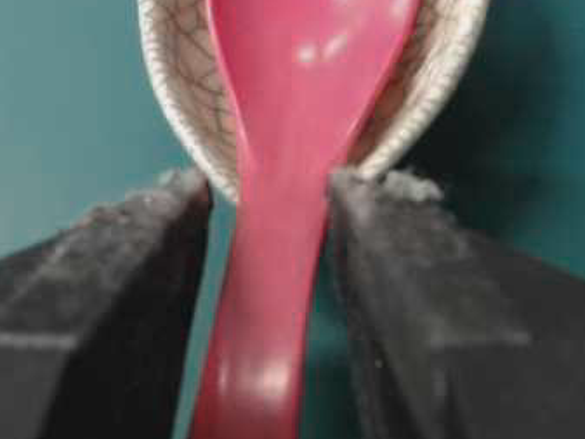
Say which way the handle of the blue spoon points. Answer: The spoon is pink; its handle points down.
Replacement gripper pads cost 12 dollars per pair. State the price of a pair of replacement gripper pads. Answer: 12 dollars
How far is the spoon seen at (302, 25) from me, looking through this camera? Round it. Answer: 20 centimeters
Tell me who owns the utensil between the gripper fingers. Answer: Can't tell from the photo.
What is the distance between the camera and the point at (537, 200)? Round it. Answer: 20 centimeters
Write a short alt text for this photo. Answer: A glossy pink spoon lies between two dark gripper fingers, over a pale container with a web of lines inside.
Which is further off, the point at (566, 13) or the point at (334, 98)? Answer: the point at (566, 13)
